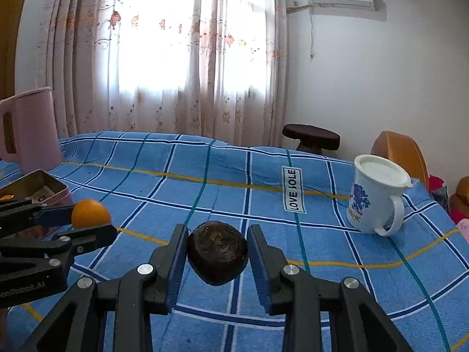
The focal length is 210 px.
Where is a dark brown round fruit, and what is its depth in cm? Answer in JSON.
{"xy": [218, 253], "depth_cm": 11.0}
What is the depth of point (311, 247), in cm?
22.7
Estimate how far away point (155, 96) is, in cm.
122.9
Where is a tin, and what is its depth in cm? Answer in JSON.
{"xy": [45, 188], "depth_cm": 30.1}
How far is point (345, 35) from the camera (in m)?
1.566
